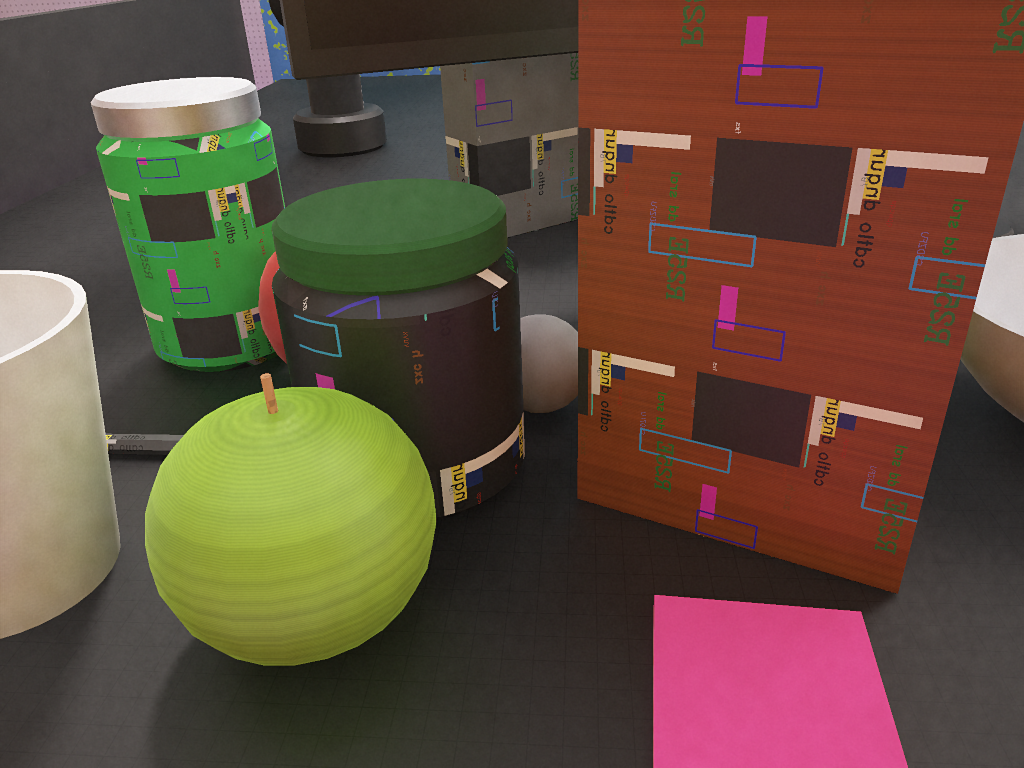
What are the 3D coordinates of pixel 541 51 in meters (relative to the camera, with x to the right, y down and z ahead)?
(0.014, -0.162, 0.390)

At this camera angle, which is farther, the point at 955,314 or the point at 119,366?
the point at 119,366

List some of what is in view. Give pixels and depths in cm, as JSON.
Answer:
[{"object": "jar", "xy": [411, 320], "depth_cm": 22.7}]

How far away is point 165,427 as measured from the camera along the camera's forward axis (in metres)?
0.330

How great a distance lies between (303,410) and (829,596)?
0.520ft

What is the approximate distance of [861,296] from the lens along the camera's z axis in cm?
19.9

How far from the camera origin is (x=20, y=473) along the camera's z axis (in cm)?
21.0

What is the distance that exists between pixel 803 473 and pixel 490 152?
0.322m

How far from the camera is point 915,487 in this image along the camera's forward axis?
21.4cm

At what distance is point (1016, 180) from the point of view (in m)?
0.587

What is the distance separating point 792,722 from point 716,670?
22 mm

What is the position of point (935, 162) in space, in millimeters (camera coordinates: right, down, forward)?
(94, -49, 178)

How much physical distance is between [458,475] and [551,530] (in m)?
0.036

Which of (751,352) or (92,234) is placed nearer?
(751,352)

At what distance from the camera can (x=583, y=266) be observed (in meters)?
0.234

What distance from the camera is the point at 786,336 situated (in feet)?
0.698

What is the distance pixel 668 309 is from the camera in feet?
0.743

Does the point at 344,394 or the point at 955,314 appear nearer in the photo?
the point at 955,314
